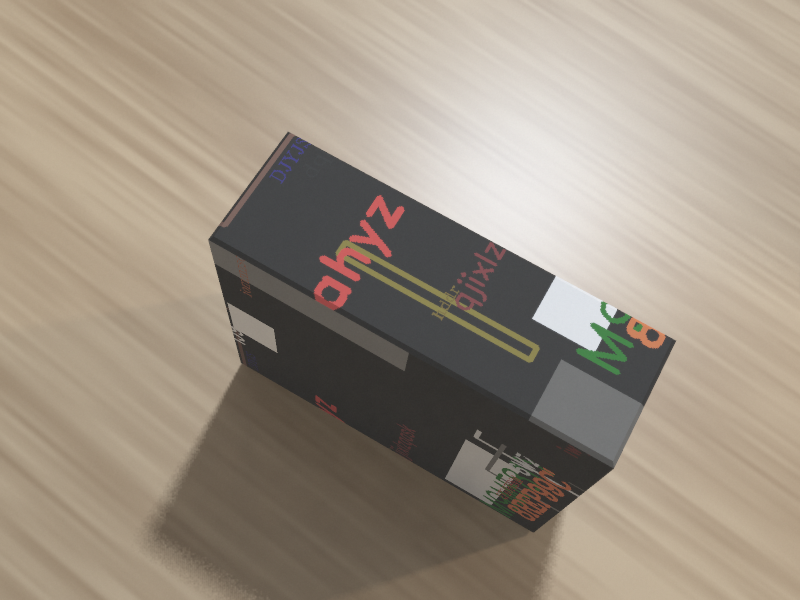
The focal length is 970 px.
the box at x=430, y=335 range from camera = 17.0 centimetres
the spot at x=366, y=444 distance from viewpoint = 23.5 centimetres
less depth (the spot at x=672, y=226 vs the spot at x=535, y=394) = the spot at x=535, y=394
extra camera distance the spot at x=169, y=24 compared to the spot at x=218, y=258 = 9.7 centimetres
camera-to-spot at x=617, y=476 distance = 23.6 centimetres
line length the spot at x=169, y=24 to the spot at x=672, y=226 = 15.3 centimetres
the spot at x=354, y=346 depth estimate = 18.2 centimetres
